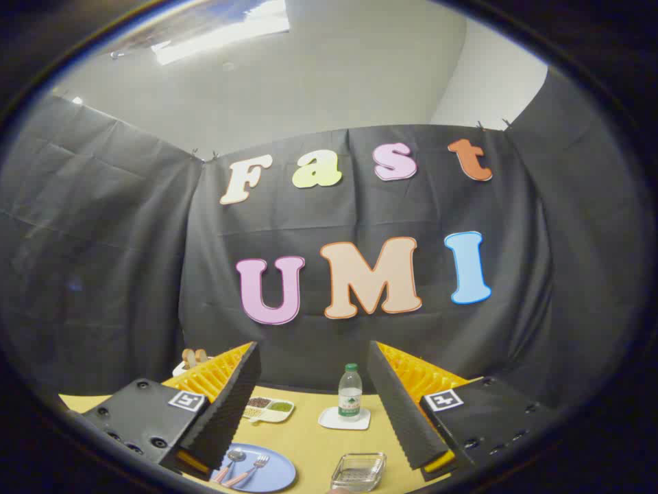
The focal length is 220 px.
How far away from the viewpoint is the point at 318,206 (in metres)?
0.926

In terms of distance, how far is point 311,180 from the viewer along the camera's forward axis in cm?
97.6

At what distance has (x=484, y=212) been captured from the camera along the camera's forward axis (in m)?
0.768

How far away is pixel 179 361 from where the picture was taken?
31.17 inches

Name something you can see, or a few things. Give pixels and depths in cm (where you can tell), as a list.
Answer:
- white coaster (344,418): 42.5 cm
- divided dish (268,409): 48.7 cm
- small water bottle (350,390)
- blue plate (278,473)
- spoon (234,457)
- small see-through holder (358,471)

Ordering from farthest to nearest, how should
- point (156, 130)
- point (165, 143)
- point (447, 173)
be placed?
1. point (156, 130)
2. point (165, 143)
3. point (447, 173)

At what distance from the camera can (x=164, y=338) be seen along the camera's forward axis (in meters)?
0.772

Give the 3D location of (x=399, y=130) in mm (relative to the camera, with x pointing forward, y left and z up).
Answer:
(979, -373, 699)

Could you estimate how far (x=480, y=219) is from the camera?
76.3 cm

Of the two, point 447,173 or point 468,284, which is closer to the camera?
point 468,284

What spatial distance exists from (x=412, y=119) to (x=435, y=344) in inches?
95.89

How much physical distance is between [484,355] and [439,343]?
8.75 inches

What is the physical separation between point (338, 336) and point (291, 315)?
0.202 m

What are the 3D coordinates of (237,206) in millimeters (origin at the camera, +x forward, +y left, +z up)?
(1021, 445, 229)

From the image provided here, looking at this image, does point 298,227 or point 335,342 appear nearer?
point 335,342

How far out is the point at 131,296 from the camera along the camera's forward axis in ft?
2.214

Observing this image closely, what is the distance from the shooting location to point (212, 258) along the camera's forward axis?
95.8 centimetres

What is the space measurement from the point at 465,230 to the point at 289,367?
925 millimetres
